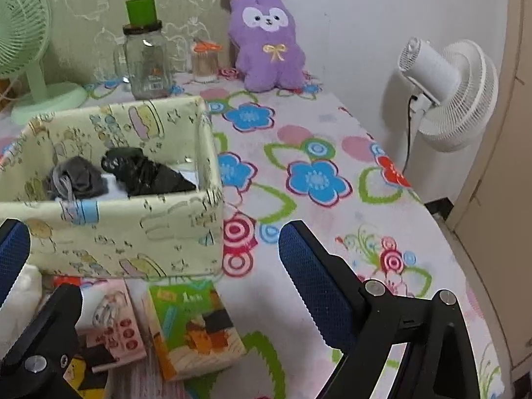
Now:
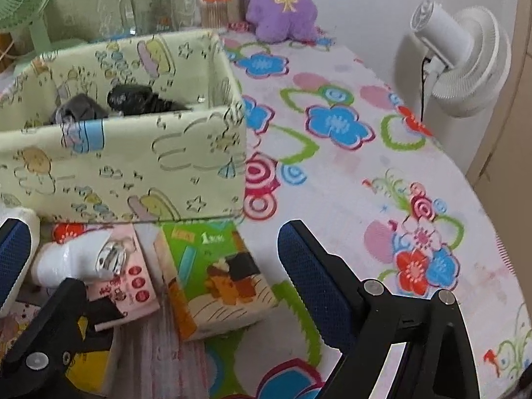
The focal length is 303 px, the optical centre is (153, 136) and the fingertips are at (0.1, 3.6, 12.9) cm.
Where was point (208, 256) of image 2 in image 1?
[187, 313]
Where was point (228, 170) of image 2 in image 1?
[207, 239]
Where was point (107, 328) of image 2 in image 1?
[103, 370]
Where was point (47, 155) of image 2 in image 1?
[48, 225]
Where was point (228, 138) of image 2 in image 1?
[206, 217]
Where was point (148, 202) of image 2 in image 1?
[137, 263]
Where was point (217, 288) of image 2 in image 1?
[194, 341]
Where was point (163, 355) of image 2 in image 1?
[149, 392]
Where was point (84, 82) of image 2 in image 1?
[79, 142]
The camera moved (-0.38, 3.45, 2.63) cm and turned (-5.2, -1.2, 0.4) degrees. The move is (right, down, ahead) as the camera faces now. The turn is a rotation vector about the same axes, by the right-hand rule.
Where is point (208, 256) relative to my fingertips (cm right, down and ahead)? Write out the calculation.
Same point in image 1: (187, 313)
Lens distortion: too large to triangulate
Estimated depth ≈ 16.3 cm
Right of the camera ≈ 3.1 cm
Down from the camera ≈ 6.9 cm
Offset = (right, down, depth) - fingertips = (3.1, 6.9, 16.3) - (0.1, 3.6, 12.9) = (3.0, 3.3, 3.4) cm
Between the fingers? no
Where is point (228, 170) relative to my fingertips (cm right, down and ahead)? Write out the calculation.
Same point in image 1: (207, 239)
Lens distortion: too large to triangulate
Estimated depth ≈ 18.8 cm
Right of the camera = (x - centre x) × depth / focal length = (228 - 153) × 18.8 / 303 = 4.7 cm
Down from the camera = (y - centre y) × depth / focal length = (170 - 136) × 18.8 / 303 = 2.1 cm
Offset = (right, down, depth) - fingertips = (4.7, 2.1, 18.8) - (0.1, 3.6, 12.9) = (4.6, -1.5, 5.9) cm
Between the fingers? no
